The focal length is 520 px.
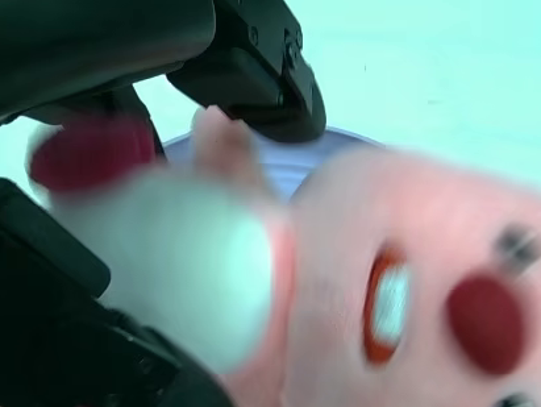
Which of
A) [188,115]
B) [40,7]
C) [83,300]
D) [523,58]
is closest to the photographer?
[40,7]

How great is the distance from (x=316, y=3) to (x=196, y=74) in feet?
0.948

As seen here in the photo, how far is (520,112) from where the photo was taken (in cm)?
33.5

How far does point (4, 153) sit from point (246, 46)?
195mm

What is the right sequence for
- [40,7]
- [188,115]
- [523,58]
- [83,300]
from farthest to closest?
[523,58] > [188,115] > [83,300] > [40,7]

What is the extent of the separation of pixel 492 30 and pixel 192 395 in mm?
374

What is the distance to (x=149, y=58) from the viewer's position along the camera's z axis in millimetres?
81

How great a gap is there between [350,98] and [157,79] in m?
0.119

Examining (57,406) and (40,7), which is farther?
(57,406)

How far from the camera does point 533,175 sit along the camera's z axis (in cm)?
30.3

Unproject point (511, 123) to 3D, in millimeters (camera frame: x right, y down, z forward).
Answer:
(146, -49, 328)

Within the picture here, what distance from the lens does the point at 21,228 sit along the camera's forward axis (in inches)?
3.05

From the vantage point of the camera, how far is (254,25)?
120mm

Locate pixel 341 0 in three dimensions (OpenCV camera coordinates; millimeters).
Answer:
(52, -151, 387)

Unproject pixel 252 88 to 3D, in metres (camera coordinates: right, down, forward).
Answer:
(-0.005, -0.029, 0.129)

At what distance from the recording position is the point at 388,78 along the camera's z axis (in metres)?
0.339

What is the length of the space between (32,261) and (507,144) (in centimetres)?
29.9

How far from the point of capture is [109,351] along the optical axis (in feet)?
0.286

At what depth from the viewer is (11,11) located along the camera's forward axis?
58 mm

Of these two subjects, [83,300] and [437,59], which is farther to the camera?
[437,59]

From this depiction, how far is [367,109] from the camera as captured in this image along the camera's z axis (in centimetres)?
31.8

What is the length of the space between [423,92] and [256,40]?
0.237 meters
